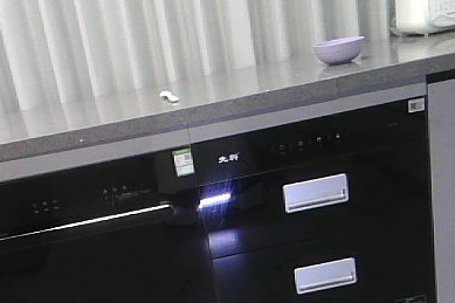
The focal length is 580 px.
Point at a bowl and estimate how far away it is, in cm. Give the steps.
Location: (339, 50)
Opposite edges: (317, 54), (361, 47)
Span in pixels = √((361 - 317)² + (54 - 47)²) = 45 px
Actual span ≈ 11.5 cm
Depth = focal length × actual span / span in pixels = 580 × 11.5 / 45 = 148.2 cm
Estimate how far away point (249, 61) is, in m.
2.041
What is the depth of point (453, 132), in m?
1.482
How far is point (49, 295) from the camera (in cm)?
151.7
